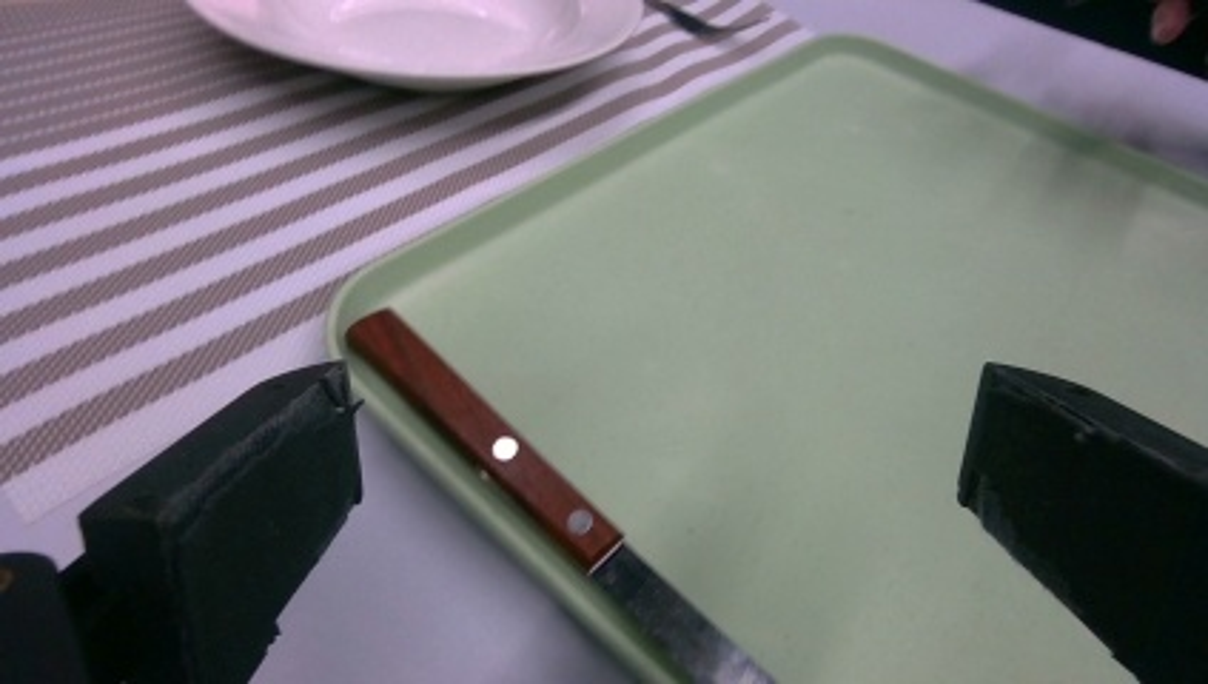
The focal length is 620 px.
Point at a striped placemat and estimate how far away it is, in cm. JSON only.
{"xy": [220, 172], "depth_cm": 23.6}
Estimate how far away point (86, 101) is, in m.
0.252
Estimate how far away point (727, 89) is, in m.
0.316
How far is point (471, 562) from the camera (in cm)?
15.4
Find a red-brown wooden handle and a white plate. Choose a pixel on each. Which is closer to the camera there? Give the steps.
Red-brown wooden handle: pixel (383, 337), depth ≈ 18.3 cm
White plate: pixel (414, 44), depth ≈ 31.4 cm
Depths: 18.3 < 31.4
Answer: red-brown wooden handle
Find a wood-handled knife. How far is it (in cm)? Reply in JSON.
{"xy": [702, 651], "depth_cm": 14.2}
